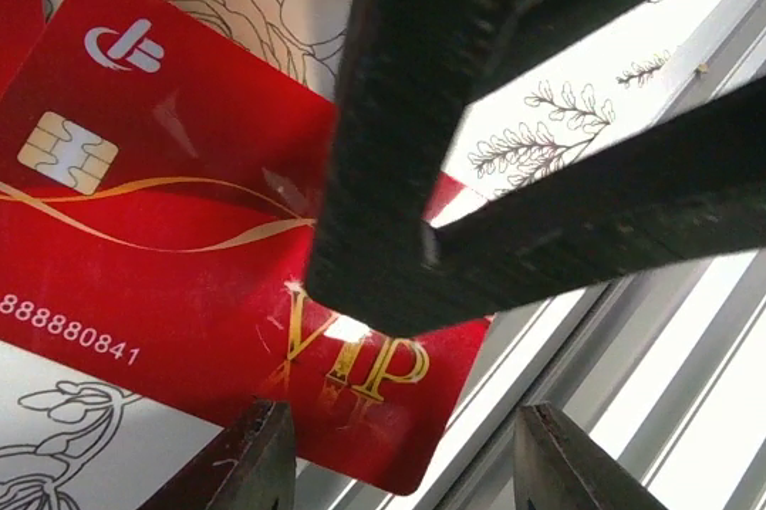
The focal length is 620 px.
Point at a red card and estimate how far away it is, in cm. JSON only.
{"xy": [110, 240], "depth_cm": 9.0}
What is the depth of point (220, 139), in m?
0.10
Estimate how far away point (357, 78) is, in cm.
4.8
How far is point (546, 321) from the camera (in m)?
0.12
